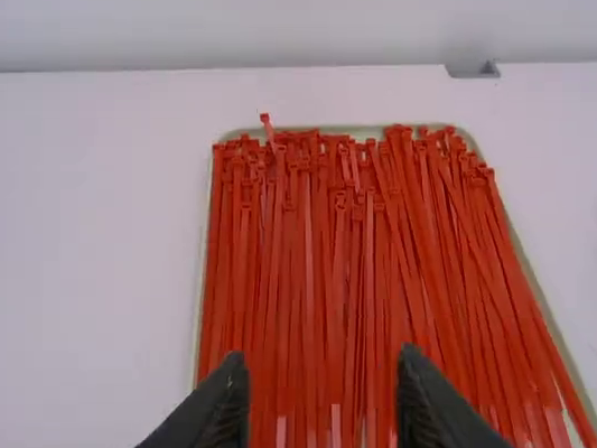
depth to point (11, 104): 19 in
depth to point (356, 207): 15 in
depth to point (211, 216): 15 in
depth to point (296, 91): 20 in
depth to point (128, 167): 17 in
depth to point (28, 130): 18 in
